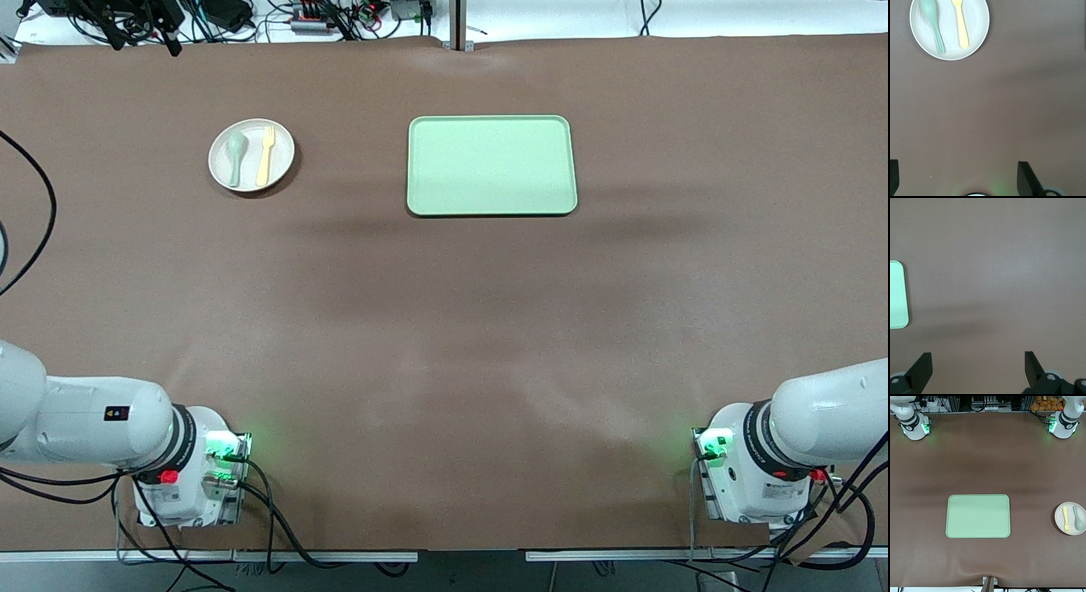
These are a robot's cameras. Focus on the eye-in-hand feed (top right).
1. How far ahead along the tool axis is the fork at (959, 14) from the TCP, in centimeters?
36.7
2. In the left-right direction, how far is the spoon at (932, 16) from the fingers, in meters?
0.087 to the left
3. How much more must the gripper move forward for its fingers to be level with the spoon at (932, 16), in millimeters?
359
